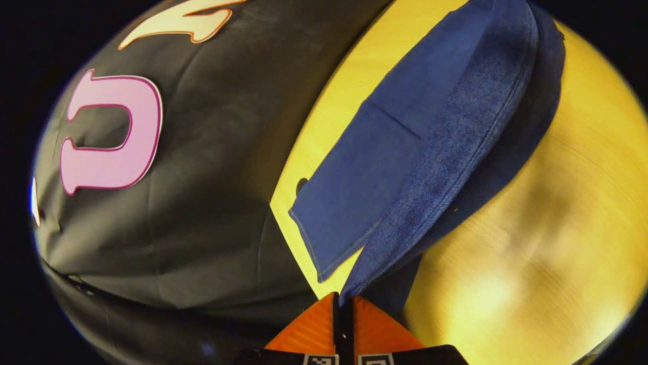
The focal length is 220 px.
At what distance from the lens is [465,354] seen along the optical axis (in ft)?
0.379

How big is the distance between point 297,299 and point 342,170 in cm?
68.8

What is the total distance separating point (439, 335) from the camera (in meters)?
0.153

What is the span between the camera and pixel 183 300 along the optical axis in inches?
19.63

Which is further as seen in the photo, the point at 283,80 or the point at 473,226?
the point at 283,80

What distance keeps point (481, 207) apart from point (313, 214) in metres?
0.297

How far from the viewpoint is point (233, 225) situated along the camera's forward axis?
1.969 ft

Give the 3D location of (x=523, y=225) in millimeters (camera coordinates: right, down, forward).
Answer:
(183, 37, 128)

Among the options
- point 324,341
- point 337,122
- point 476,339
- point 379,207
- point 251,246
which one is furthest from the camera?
point 251,246

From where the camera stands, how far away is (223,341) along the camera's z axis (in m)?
0.449

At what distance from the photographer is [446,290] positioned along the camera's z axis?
0.172 m

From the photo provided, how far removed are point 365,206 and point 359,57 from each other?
413 millimetres

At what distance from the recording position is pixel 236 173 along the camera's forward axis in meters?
0.549

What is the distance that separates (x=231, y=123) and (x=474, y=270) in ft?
1.822

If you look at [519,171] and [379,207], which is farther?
[379,207]

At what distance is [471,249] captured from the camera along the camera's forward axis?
166mm

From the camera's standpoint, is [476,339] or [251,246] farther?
[251,246]

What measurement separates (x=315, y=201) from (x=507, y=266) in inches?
13.36

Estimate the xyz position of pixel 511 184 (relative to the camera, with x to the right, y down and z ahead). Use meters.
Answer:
(0.180, -0.006, 0.148)

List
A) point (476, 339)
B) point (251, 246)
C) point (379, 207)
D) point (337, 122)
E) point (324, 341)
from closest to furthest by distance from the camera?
point (324, 341) → point (476, 339) → point (379, 207) → point (337, 122) → point (251, 246)

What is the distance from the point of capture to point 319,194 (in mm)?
405

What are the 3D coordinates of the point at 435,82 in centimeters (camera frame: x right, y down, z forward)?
(15.2, -17.1, 24.6)

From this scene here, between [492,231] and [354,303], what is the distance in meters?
0.156
